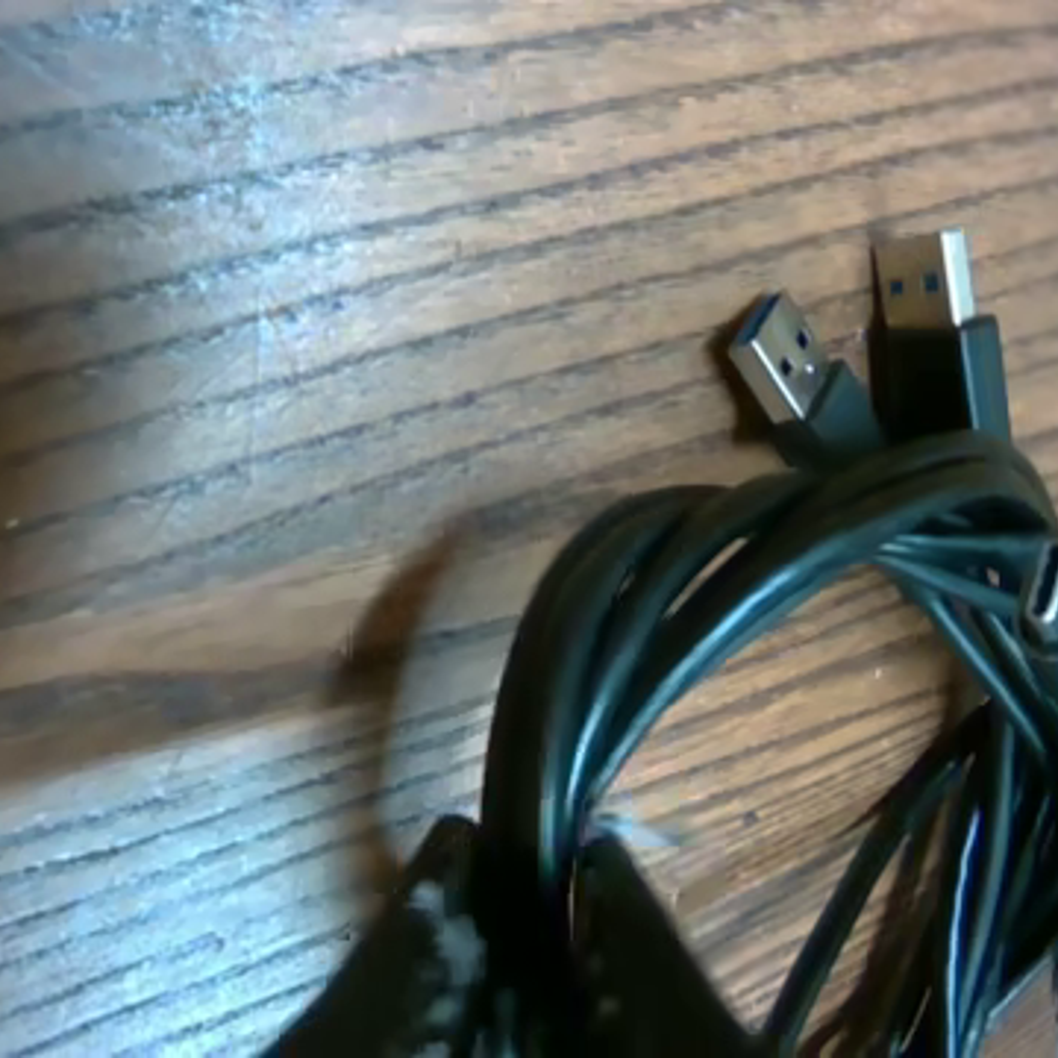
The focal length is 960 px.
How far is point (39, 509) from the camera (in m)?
0.09
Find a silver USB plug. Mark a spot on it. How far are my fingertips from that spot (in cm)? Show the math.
Where the fingertips would meet: pixel (530, 869), depth ~ 9.5 cm
Silver USB plug: pixel (927, 292), depth ~ 13.2 cm
Ahead = object depth - fingertip depth = 13.2 - 9.5 = 3.7 cm
Right of the fingertips ~ 5.5 cm
Down from the fingertips ~ -6.7 cm
Straight-line distance = sqrt(ahead**2 + right**2 + down**2) = sqrt(3.7**2 + 5.5**2 + (-6.7)**2) = 9.4 cm
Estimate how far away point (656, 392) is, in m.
0.12
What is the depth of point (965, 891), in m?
0.17
